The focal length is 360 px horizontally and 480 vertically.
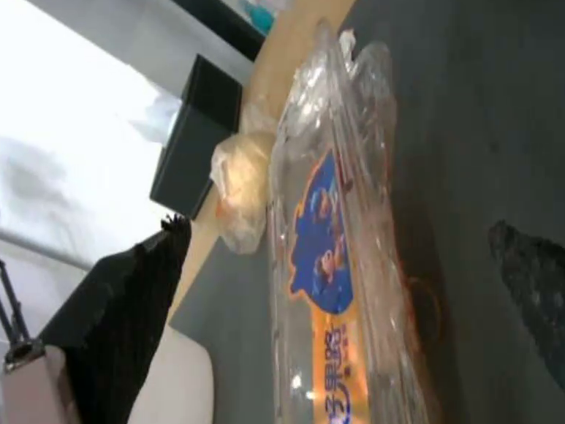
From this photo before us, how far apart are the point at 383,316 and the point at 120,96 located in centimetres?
65.6

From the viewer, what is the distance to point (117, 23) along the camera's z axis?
75.0 centimetres

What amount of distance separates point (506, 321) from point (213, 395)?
0.324 metres

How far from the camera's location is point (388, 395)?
0.435 feet

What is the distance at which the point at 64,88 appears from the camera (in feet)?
2.443

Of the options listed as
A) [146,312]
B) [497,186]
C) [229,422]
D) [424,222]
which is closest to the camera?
[146,312]

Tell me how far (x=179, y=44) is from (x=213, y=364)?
603 mm

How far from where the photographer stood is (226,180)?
392 mm

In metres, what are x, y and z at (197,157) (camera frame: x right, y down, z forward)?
(-0.155, -0.076, 0.671)

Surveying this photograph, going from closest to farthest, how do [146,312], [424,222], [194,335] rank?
[146,312], [424,222], [194,335]

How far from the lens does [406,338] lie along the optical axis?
5.50 inches

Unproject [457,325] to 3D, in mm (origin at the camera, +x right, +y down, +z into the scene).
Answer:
(81, 39, 156)

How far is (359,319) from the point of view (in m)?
0.149

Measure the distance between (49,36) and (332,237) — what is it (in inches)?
28.56

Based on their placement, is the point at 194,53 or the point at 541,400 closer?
the point at 541,400

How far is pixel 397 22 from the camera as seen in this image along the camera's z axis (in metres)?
0.276

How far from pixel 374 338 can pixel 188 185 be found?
0.612m

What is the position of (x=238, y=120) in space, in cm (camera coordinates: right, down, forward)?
(-8.0, -12.8, 67.0)

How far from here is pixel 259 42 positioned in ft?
2.733

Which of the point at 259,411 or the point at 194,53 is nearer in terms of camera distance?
the point at 259,411

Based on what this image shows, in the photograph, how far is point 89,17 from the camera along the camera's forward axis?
0.714 m

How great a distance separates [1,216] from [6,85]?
1.107ft
